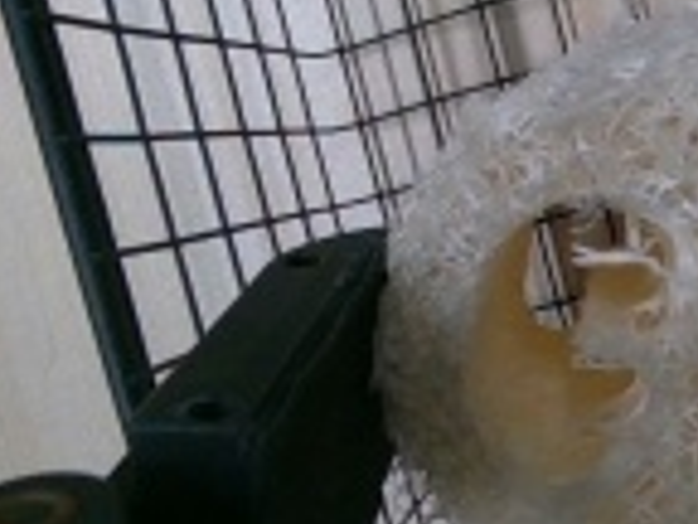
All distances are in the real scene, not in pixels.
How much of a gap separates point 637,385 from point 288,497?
0.082 feet

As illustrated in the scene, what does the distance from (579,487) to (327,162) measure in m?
0.127

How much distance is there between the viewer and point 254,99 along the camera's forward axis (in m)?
0.199

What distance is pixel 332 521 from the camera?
3.22 inches

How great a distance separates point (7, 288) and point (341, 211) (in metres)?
0.068

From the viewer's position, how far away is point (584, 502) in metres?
0.075

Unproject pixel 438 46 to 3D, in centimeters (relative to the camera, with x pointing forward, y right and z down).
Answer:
(18.6, 1.6, -3.8)

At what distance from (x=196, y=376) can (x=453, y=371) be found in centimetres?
1.8

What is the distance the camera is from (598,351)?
0.241 feet

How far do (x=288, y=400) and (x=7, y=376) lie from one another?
6.35 inches

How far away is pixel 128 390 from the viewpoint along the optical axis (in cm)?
12.1

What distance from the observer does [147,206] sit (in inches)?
8.22

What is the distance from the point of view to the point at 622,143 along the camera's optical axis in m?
0.069

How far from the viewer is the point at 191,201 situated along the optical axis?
0.205 m

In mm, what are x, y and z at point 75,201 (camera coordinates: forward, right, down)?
(120, -27, -6)

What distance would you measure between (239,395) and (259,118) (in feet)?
0.431

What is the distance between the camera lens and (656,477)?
72 mm

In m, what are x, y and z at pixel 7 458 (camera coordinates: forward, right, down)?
(0.225, -0.063, 0.038)
